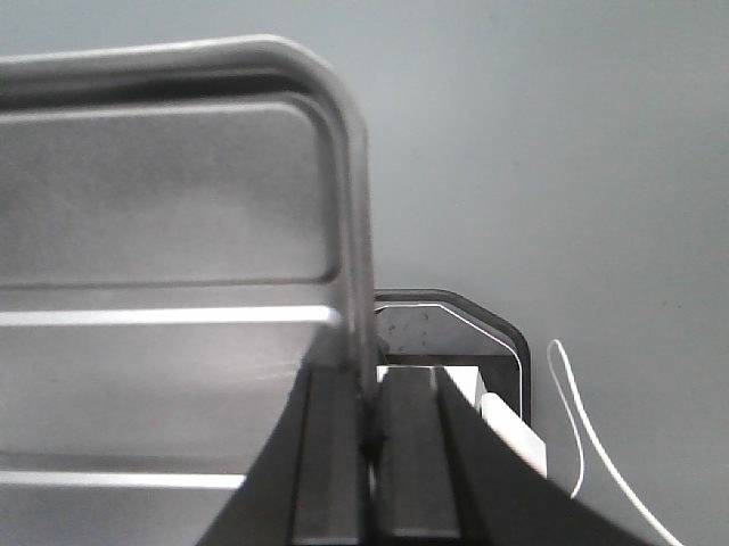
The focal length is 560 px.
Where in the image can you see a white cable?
(589, 431)

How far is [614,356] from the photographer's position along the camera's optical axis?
902 millimetres

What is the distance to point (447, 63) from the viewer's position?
36.43 inches

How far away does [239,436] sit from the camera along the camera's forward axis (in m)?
0.126

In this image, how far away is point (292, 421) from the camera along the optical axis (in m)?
0.082

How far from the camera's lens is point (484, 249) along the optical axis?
0.910 meters

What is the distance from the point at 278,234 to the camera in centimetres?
11.4

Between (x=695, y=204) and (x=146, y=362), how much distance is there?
3.455 feet

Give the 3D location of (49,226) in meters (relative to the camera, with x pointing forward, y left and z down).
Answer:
(0.115, 0.064, -0.006)

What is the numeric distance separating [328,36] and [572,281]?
2.230 ft

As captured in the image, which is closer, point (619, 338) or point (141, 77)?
point (141, 77)

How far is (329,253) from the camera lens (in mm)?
119

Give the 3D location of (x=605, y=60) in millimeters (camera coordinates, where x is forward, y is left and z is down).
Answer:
(1101, -470, -378)

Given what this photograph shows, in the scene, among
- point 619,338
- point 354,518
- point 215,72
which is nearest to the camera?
point 354,518

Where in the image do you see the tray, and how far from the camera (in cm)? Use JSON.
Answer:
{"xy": [172, 193], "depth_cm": 11.2}

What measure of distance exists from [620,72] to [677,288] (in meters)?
0.439

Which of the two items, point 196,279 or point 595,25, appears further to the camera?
point 595,25

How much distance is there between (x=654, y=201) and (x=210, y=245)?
1.059 m

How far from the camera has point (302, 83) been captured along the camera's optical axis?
11.4 centimetres
